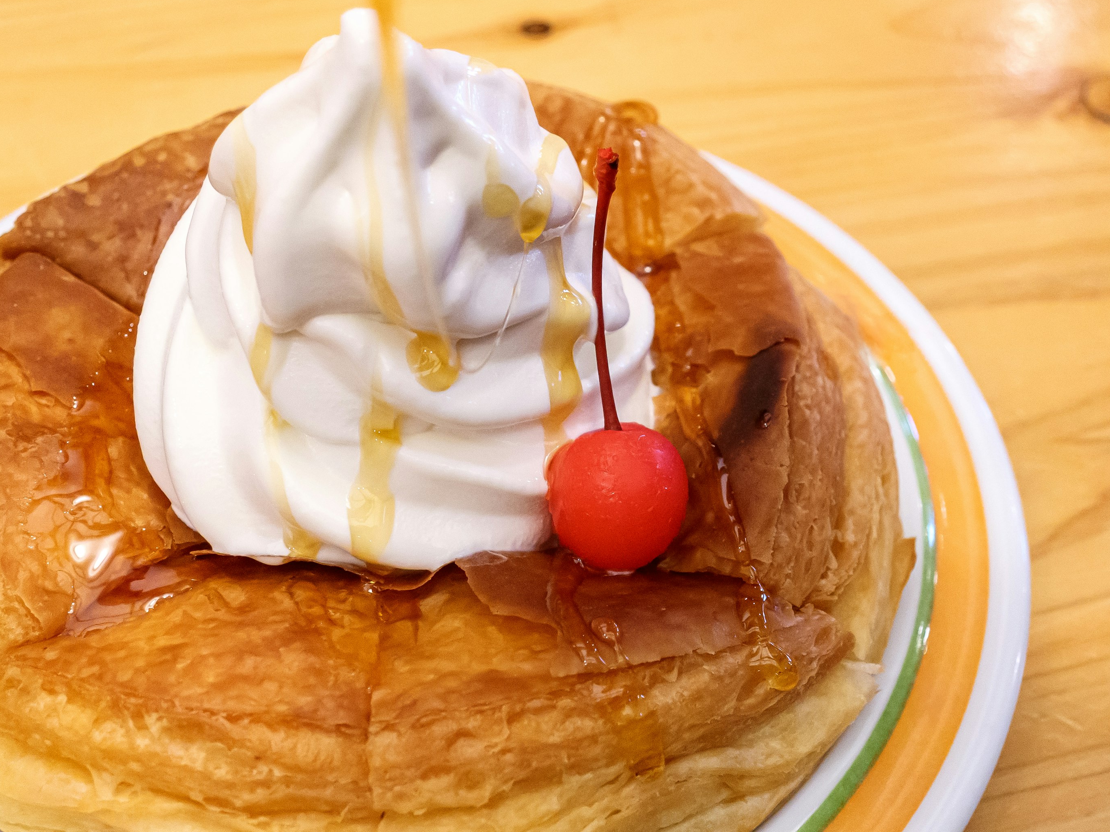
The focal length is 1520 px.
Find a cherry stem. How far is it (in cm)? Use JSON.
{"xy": [599, 237], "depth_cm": 22.7}
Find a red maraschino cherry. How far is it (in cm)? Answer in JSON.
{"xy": [614, 458], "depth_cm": 21.9}
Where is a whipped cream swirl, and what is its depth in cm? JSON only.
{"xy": [358, 332], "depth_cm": 22.0}
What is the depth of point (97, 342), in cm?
24.7
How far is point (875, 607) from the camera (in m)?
0.24
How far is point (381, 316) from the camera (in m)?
0.22
